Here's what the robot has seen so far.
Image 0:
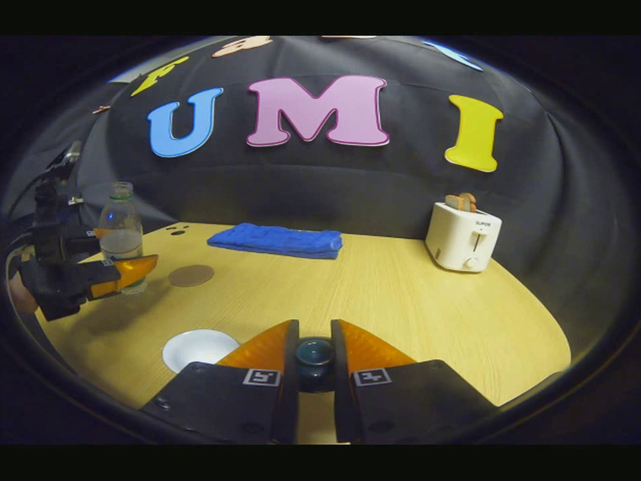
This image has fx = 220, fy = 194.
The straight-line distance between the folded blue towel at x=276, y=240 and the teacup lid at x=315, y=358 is 0.51 m.
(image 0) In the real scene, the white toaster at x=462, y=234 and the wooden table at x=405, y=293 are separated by 0.21 m, point to point.
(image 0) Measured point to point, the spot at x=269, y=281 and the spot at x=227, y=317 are 0.13 m apart.
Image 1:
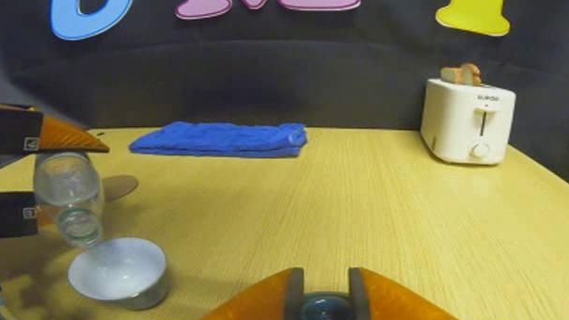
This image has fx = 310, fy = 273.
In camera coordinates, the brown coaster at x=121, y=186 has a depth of 0.46 m.
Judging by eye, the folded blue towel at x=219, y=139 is 0.63 m from the camera.
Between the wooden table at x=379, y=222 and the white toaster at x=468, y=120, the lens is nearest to the wooden table.
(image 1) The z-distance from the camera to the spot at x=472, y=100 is 0.43 m.
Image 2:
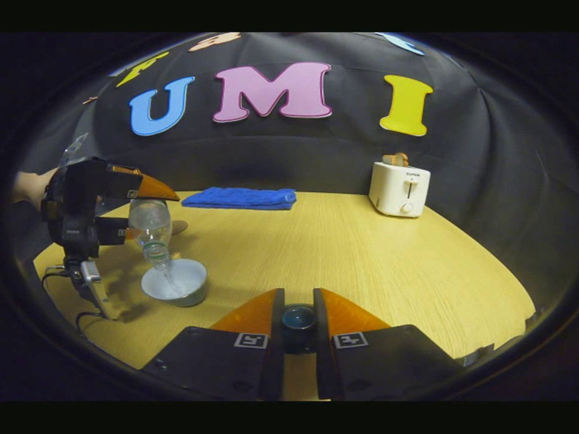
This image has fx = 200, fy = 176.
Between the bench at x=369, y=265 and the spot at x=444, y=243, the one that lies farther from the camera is the spot at x=444, y=243.
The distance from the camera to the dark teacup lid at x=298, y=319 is 0.10 m.
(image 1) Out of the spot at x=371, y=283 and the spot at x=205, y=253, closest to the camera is the spot at x=371, y=283.
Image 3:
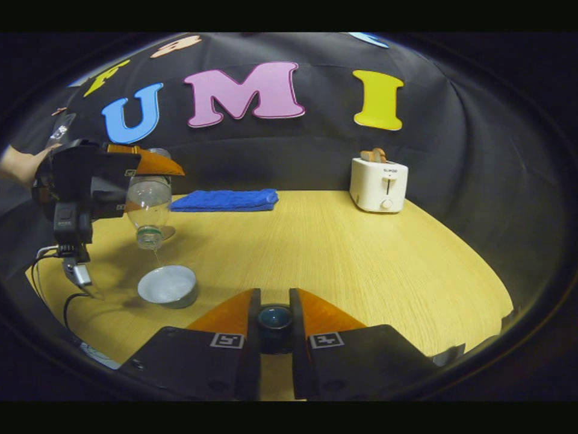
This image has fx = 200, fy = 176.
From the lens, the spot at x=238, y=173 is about 0.69 m away.
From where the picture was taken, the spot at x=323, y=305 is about 0.11 m away.
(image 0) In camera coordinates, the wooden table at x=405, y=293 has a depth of 0.37 m.
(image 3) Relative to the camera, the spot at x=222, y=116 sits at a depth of 0.56 m.
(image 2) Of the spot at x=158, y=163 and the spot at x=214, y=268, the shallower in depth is the spot at x=214, y=268.
